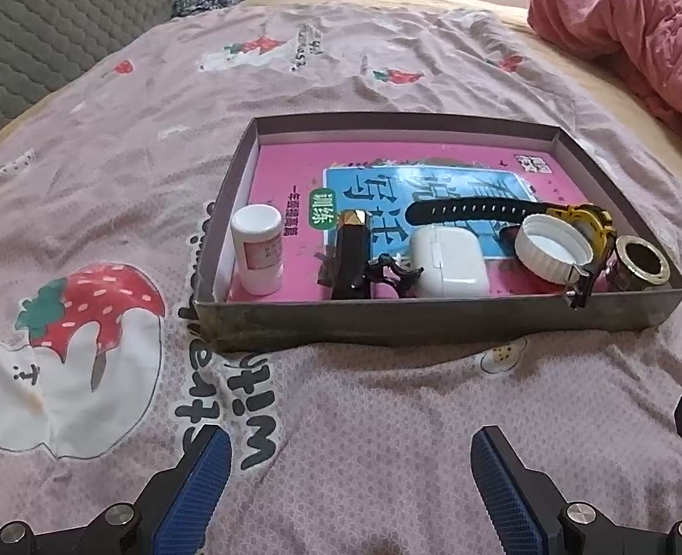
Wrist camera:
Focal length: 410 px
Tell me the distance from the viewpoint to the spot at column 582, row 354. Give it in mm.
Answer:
Somewhere near 210 mm.
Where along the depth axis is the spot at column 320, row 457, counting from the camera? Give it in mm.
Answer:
About 172 mm.
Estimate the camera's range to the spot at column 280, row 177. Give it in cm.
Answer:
About 32.4 cm from the camera.
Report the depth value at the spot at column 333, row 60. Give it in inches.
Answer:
Approximately 21.6 in.
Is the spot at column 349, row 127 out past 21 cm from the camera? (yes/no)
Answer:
yes
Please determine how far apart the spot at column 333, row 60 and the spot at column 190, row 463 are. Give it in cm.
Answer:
Around 59.2 cm.
